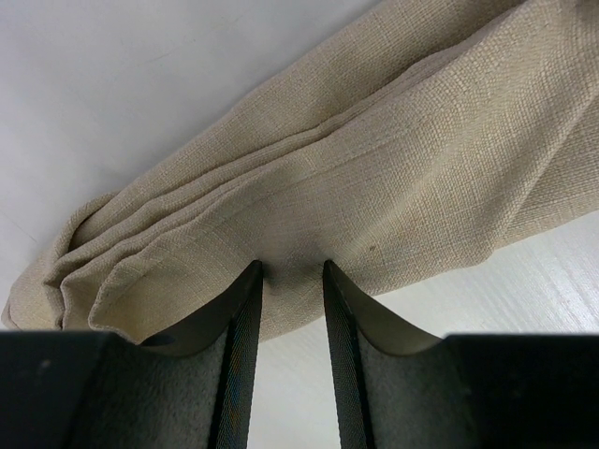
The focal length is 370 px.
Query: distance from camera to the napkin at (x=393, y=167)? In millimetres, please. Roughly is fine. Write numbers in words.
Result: one hundred thirteen millimetres
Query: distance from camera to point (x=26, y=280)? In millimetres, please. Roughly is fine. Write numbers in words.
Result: one hundred fifty-seven millimetres
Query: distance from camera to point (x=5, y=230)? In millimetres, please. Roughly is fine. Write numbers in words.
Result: one hundred seventy millimetres
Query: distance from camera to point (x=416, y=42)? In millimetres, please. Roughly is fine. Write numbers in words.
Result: one hundred six millimetres
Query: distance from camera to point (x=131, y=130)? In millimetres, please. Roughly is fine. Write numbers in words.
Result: one hundred thirty-nine millimetres
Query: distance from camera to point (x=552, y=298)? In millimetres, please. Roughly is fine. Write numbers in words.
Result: one hundred forty-eight millimetres
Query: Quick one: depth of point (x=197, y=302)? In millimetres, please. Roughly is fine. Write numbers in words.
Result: one hundred forty-eight millimetres
